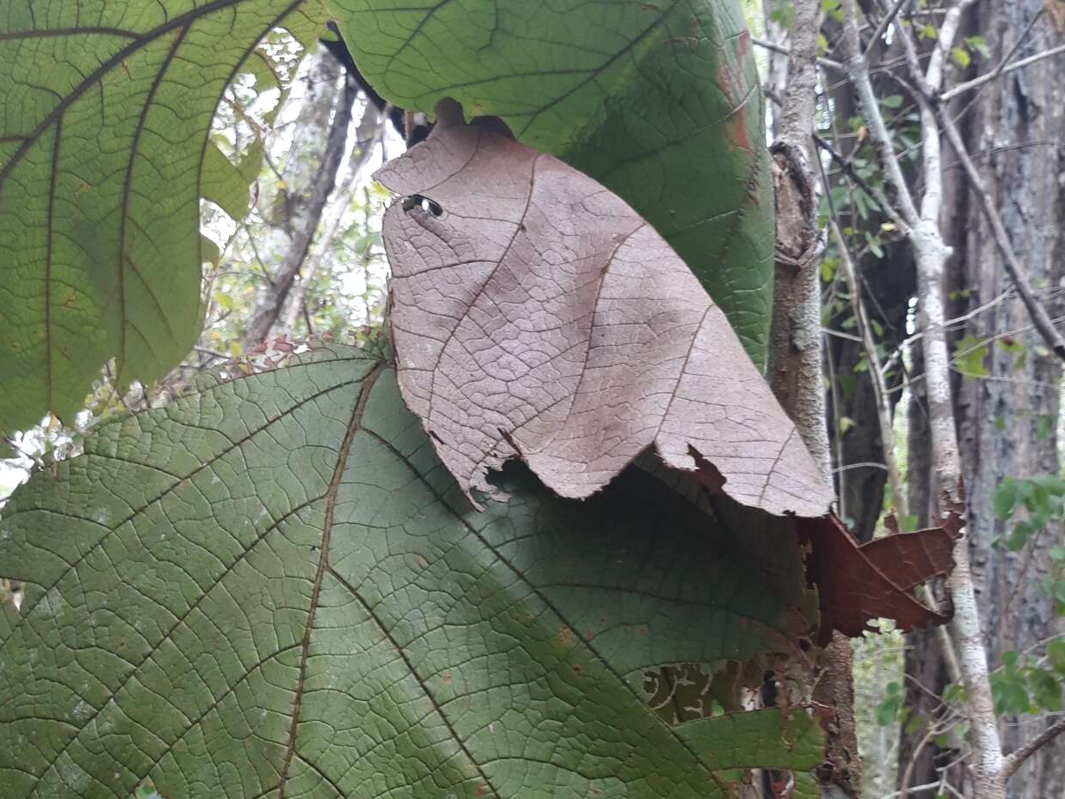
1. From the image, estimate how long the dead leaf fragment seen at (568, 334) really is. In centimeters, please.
Around 18.1cm long.
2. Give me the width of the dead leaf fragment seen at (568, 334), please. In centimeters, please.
The dead leaf fragment seen at (568, 334): about 10.4cm.
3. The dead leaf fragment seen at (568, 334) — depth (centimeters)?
44.3cm, roughly.
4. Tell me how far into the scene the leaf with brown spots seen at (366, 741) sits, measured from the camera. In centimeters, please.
Depth: 44.2cm.
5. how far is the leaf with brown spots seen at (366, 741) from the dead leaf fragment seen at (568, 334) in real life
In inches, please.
Roughly 5.9in.
